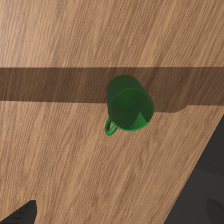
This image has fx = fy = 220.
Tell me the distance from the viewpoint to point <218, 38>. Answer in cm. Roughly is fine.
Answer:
44
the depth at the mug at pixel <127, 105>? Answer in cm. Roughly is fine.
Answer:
48
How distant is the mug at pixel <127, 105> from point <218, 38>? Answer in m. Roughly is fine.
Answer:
0.22
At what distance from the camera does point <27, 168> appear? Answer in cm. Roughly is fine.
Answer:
52
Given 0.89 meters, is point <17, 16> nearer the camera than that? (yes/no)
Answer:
Yes.
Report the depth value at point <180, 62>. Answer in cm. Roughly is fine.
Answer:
45
